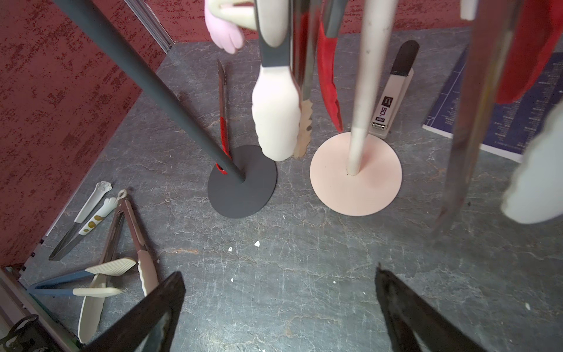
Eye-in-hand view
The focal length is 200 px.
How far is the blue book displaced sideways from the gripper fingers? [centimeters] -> right by 32.9
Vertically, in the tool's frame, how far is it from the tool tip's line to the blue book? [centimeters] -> up by 1.7
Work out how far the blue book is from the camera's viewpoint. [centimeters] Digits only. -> 28.0
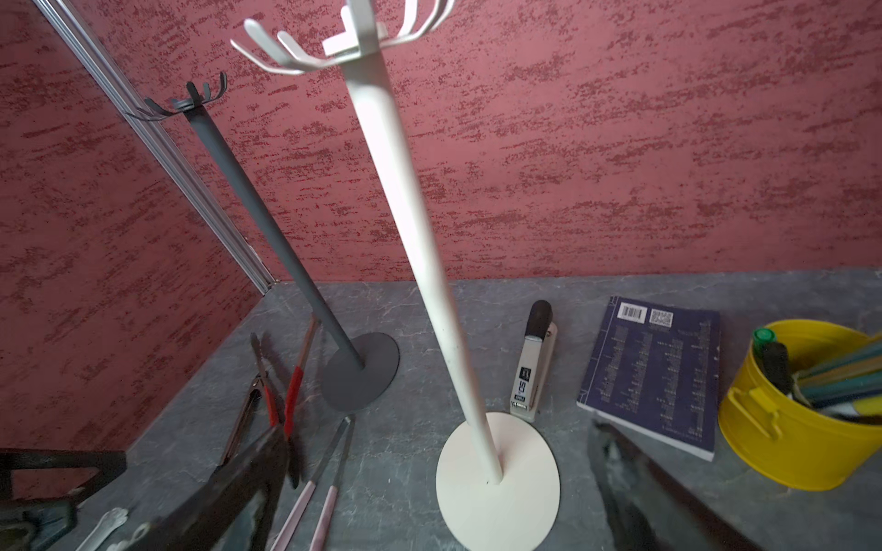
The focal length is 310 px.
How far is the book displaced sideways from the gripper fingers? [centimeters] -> right by 26.2
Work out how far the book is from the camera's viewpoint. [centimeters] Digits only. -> 37.9
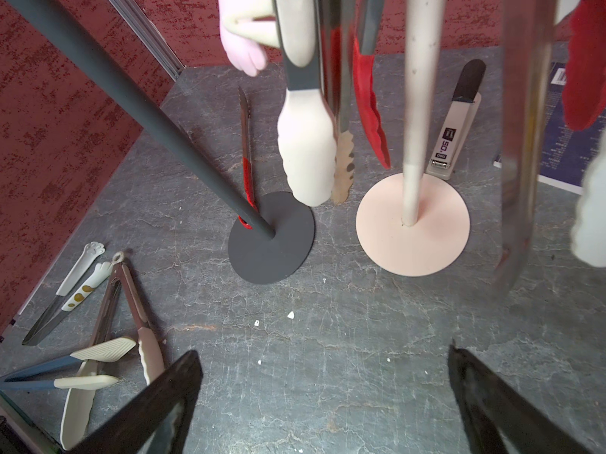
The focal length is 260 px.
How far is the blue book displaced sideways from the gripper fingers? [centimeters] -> right by 30.0
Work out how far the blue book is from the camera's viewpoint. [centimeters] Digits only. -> 31.0
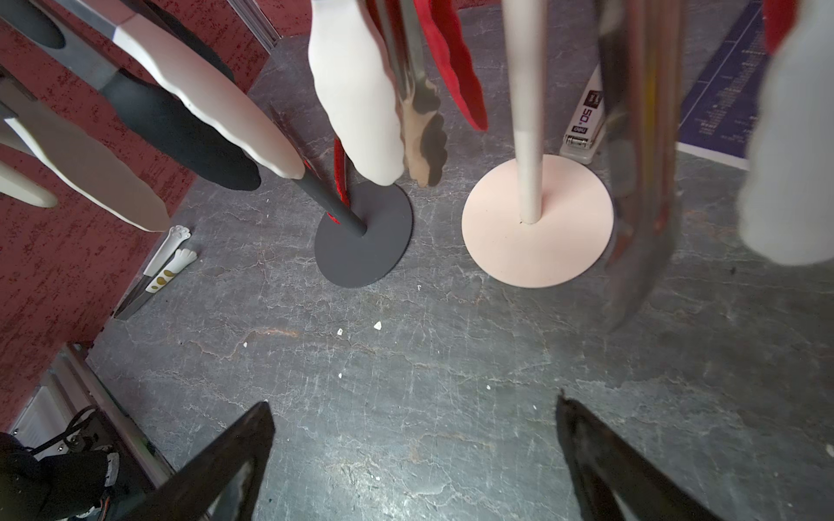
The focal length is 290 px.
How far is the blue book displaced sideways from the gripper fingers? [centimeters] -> right by 27.3
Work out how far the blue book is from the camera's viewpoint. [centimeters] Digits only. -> 26.1
